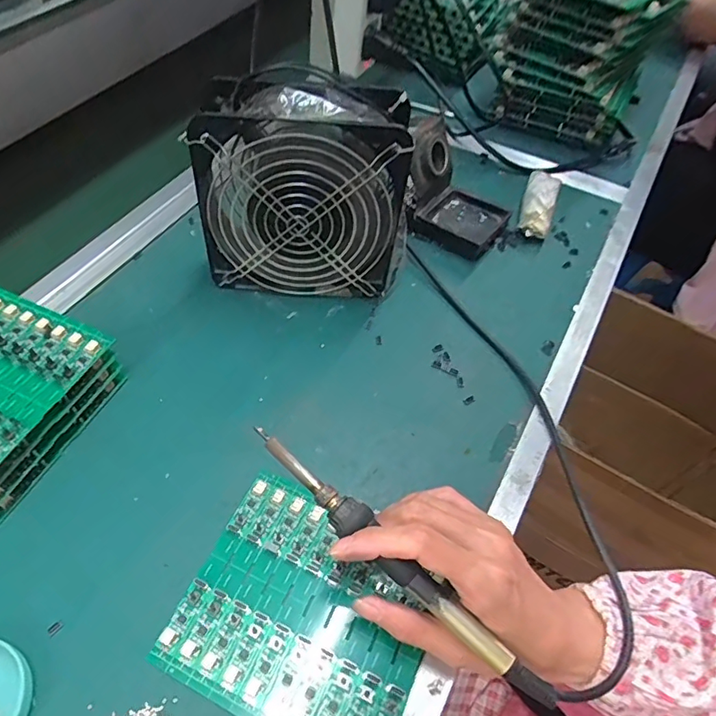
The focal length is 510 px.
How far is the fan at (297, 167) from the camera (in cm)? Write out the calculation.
Endpoints: (297, 65), (297, 296)
Actual size ≈ 17.8 cm
Size in pixels = 296 - 65 = 231 px
Distance = focal length · actual size / size in pixels = 510 · 17.8 / 231 = 39.3 cm
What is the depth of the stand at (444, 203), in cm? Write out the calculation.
Endpoints: (410, 127), (493, 244)
Actual size ≈ 13.1 cm
Size in pixels = √((493 - 410)² + (244 - 127)²) = 143 px
Distance = focal length · actual size / size in pixels = 510 · 13.1 / 143 = 46.7 cm
